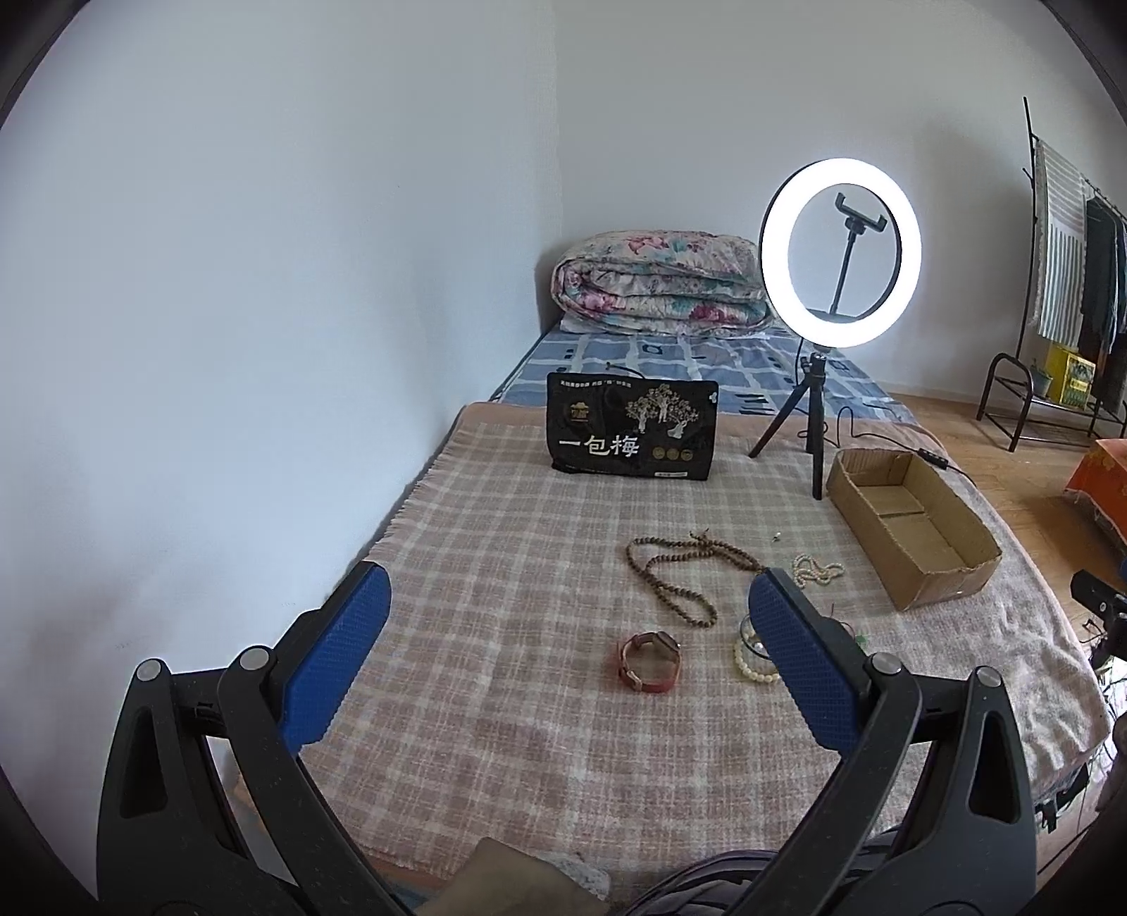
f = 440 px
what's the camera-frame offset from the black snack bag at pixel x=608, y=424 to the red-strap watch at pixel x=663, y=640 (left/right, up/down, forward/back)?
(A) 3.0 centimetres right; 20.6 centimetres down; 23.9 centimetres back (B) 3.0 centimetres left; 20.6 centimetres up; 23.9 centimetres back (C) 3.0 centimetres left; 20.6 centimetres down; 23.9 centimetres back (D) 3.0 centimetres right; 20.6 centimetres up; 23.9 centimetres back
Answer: A
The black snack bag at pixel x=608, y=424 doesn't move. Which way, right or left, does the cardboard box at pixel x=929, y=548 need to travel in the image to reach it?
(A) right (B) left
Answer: B
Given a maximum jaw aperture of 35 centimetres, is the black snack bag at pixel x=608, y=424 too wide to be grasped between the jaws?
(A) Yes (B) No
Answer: B
